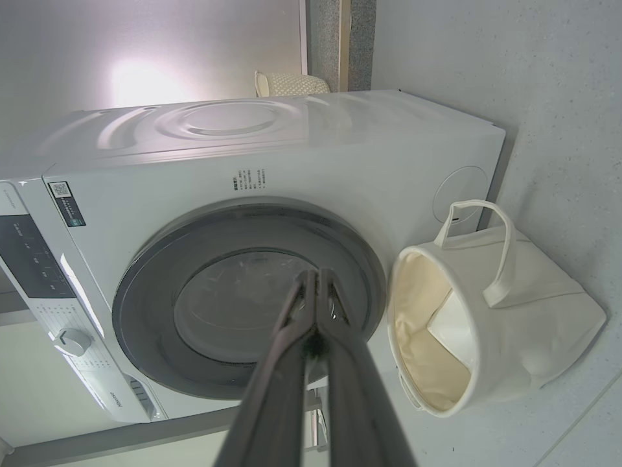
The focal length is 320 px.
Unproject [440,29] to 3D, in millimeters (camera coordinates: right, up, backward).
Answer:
(306, 483, -737)

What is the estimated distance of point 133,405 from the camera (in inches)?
27.09

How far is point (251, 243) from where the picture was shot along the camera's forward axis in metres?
0.500

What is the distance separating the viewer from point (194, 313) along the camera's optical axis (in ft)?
1.948

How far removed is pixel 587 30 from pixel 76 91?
1.422 meters

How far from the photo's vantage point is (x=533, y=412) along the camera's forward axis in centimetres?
58.2

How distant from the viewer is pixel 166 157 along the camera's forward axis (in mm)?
443

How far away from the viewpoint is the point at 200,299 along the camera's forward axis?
0.578m

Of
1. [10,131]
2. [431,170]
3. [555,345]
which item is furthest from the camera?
[10,131]

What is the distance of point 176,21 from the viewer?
3.562 ft

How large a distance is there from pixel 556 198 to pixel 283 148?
43.7cm

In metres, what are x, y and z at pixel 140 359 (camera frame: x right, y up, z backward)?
(-0.302, -0.223, -0.564)

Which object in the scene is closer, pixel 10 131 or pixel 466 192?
pixel 466 192

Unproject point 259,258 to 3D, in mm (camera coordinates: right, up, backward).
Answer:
(-90, -44, -557)

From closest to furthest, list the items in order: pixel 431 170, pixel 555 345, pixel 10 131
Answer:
pixel 555 345
pixel 431 170
pixel 10 131

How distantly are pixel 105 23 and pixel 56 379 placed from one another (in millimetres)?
1770

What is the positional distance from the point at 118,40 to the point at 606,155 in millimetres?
1364

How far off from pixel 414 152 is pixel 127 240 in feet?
1.483

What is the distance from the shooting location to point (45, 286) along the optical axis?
494 mm

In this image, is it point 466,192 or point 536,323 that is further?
point 466,192

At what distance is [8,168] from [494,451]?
1079 millimetres

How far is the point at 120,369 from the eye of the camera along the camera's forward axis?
0.618m

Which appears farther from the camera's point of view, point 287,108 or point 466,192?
point 287,108
